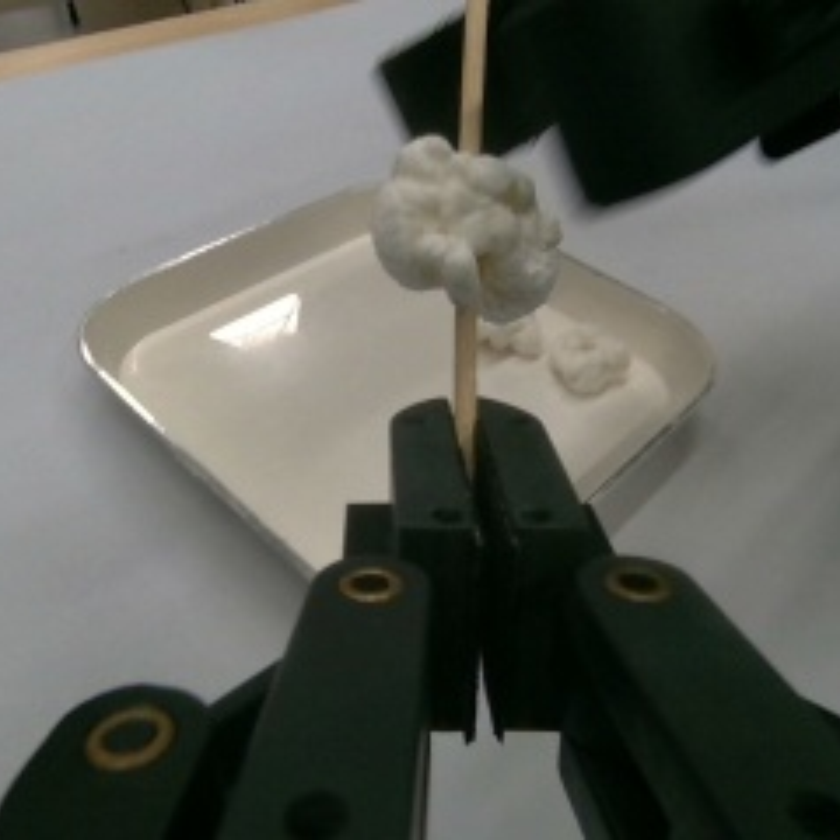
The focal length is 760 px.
Q1. What's the minimum gripper opening that fits around the lumpy white marshmallow at (467, 236) (cm)? Just the number.
A1. 1.8

Q2. Between the lumpy white marshmallow at (467, 236) and the white tray, which is nearer the lens?
A2. lumpy white marshmallow

Q3. Tell me the distance from the viewpoint to the thin wooden stick at (467, 400). [cm] Just the number.
A3. 10.7

